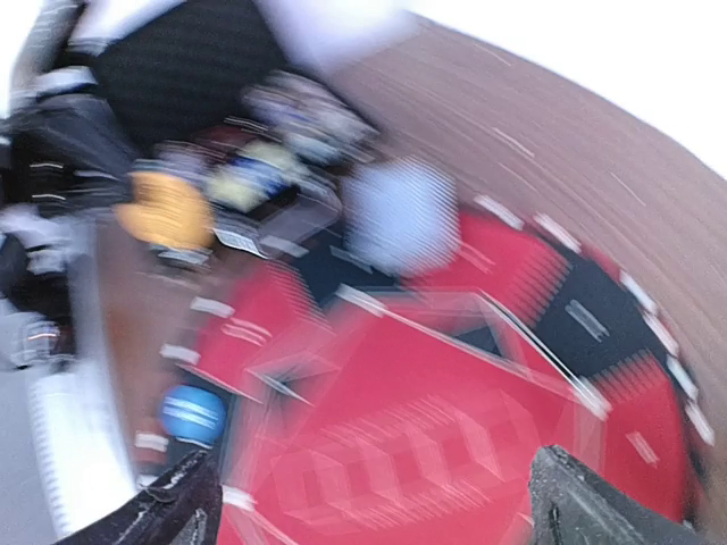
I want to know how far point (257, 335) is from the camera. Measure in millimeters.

332 mm.

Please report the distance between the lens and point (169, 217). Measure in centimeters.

20.0 cm.

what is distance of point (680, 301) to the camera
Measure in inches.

10.2 in.

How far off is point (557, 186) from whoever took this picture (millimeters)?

343 mm.

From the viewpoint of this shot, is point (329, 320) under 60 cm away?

Yes.

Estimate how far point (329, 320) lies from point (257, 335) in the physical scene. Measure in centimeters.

6.9 cm.

